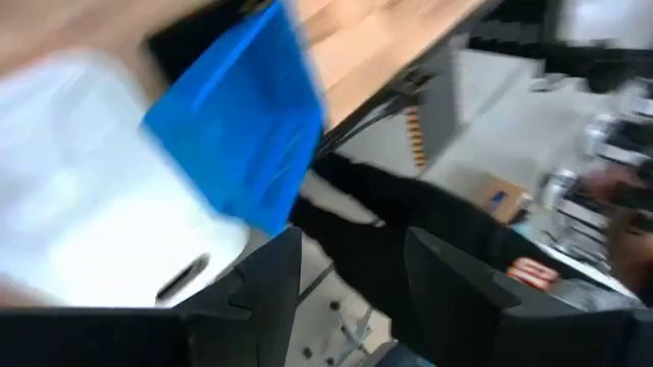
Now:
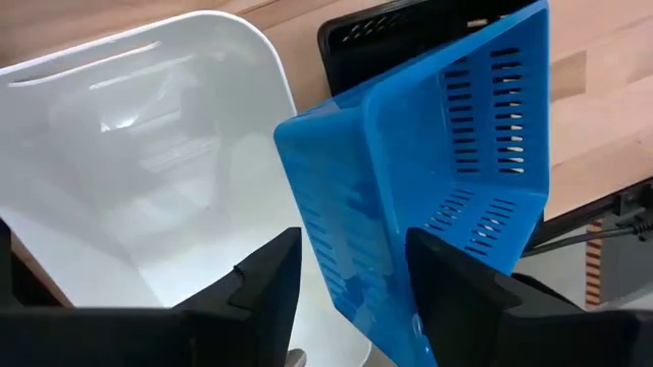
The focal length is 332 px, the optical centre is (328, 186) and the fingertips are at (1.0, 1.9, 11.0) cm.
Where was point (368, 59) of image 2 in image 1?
[188, 46]
